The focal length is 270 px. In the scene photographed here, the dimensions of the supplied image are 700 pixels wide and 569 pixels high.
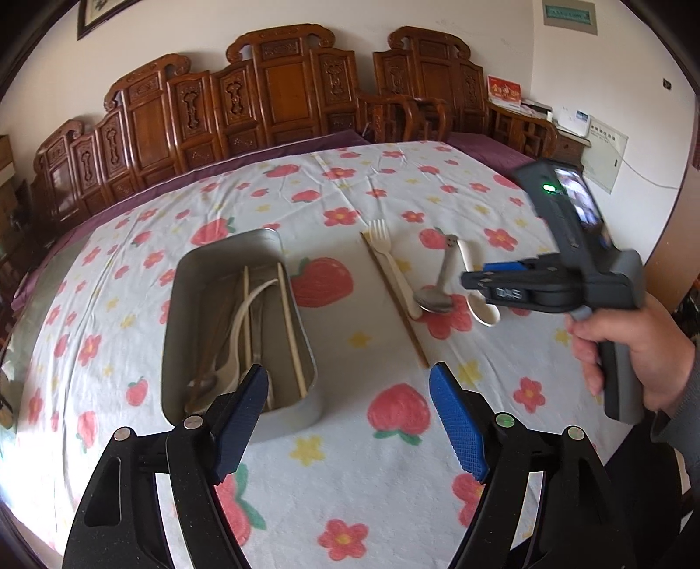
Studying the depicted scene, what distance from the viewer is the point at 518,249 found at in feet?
1.089

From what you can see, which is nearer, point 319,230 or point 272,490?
point 272,490

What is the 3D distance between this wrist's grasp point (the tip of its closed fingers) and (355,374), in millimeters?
98

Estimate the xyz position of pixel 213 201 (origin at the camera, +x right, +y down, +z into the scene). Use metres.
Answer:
(-0.276, -0.197, 0.473)

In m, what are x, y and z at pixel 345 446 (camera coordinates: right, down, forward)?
(-0.003, 0.112, 0.182)

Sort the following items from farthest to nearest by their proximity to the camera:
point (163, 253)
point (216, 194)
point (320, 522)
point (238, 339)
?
point (216, 194)
point (163, 253)
point (238, 339)
point (320, 522)

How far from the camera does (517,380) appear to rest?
0.205 meters

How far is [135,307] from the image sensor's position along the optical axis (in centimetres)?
28.8

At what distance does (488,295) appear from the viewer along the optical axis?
0.191m

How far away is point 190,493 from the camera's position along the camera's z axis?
0.143ft

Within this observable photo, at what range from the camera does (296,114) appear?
3.400ft

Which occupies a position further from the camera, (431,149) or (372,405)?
(431,149)

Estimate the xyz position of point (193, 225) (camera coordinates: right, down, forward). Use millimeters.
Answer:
(-282, -132, 416)

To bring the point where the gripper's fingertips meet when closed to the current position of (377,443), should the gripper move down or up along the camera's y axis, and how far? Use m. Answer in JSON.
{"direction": "down", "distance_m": 0.075}

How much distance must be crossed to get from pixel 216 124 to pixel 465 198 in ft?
3.818

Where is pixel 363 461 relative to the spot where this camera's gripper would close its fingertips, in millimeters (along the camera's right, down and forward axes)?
(10, 86, 42)

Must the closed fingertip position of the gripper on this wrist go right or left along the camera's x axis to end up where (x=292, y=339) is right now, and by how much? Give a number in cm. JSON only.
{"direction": "left", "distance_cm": 5.3}

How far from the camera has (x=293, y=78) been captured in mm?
927

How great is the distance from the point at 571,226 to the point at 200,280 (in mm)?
362

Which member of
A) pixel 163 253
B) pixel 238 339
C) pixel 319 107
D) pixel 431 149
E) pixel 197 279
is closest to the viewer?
pixel 238 339

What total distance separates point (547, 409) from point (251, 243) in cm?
35.5

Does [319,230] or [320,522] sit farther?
[319,230]

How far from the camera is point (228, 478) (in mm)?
161

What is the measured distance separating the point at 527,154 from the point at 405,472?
1513 mm

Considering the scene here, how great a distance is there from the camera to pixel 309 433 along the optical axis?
0.189 metres

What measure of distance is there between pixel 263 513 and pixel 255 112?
136.8 cm

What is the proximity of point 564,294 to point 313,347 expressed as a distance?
0.683 ft
